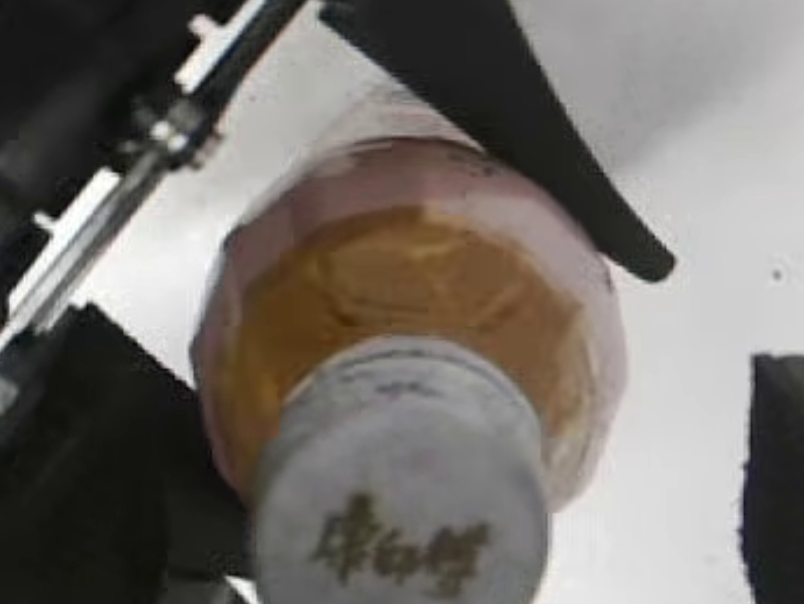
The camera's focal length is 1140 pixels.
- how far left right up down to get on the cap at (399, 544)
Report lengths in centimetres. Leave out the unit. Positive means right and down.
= -0.6, 0.2
